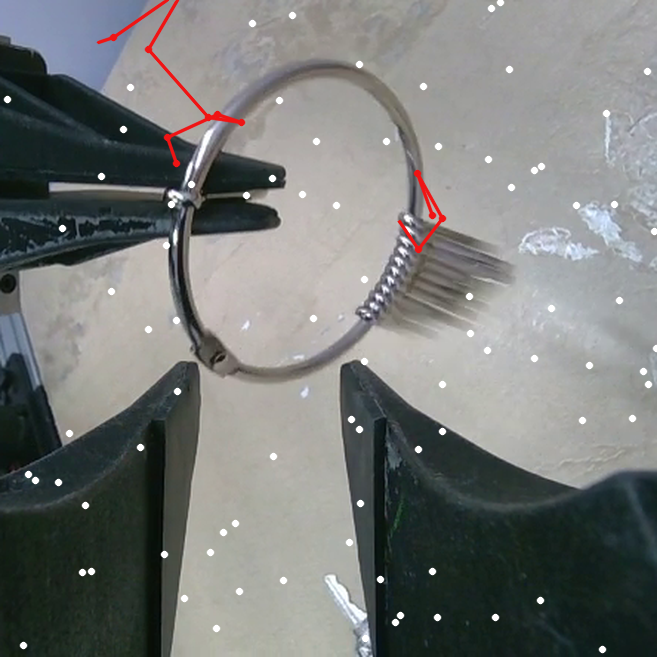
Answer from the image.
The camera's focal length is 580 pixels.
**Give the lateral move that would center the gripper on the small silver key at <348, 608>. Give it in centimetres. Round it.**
right: 4

